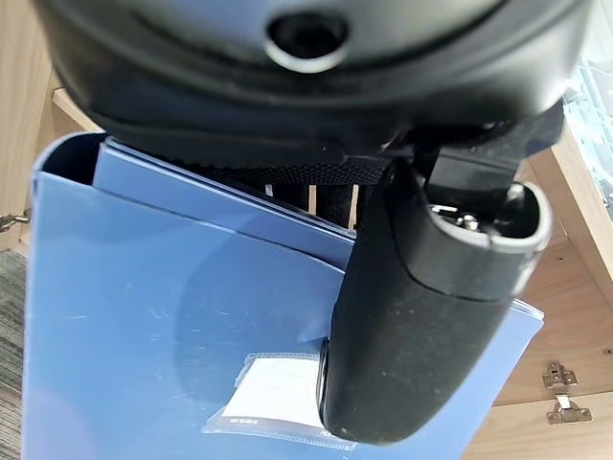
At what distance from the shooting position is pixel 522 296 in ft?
1.131

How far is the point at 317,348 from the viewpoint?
0.115 m

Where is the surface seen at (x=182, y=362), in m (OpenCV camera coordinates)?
(-0.058, 0.051, 0.123)

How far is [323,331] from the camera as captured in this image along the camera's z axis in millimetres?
112

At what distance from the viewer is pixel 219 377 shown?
0.415ft

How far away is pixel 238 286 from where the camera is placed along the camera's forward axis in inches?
4.11

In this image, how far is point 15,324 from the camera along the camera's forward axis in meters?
0.533

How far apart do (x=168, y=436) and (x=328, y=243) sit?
0.416 feet

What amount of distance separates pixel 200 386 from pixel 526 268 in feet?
0.425

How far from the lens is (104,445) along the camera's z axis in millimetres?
140

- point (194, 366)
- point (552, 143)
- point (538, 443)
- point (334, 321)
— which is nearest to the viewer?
point (552, 143)

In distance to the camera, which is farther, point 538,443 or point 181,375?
point 538,443

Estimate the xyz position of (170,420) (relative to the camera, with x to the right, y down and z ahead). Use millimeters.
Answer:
(-70, 85, 137)

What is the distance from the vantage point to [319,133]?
0.059 m

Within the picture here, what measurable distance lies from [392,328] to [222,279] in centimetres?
6.3

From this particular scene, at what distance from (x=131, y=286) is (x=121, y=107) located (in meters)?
0.072

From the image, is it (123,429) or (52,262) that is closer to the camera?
(52,262)

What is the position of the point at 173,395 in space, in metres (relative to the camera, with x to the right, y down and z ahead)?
(-0.065, 0.068, 0.129)

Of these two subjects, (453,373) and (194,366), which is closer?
(453,373)

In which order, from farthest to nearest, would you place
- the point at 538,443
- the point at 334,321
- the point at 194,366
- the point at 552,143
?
the point at 538,443 → the point at 194,366 → the point at 334,321 → the point at 552,143

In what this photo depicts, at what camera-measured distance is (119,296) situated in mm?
105

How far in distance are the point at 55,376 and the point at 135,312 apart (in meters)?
0.052

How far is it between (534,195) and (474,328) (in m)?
0.031
